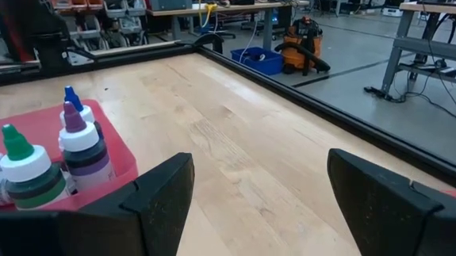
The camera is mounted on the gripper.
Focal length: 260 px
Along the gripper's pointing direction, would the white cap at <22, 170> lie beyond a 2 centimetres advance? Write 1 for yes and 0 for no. 1
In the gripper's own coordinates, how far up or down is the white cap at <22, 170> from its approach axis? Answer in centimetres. down by 4.1 centimetres
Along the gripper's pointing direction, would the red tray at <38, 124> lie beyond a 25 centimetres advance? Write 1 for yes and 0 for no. 0
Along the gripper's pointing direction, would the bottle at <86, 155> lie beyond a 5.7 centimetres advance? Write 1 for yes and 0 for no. 1
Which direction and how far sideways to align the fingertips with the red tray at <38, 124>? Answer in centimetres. left by 24.7 centimetres
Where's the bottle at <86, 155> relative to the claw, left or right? left
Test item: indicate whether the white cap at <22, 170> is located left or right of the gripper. left
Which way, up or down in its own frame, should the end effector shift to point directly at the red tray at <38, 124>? down
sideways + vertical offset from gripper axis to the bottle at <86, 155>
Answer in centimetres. left by 13.5 centimetres, then down by 5.0 centimetres
